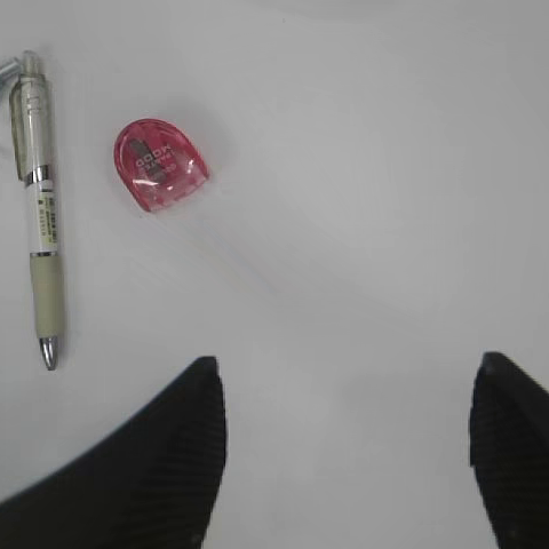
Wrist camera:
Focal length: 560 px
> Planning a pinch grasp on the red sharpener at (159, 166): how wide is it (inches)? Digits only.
1.4
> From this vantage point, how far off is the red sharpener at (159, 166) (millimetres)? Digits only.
271
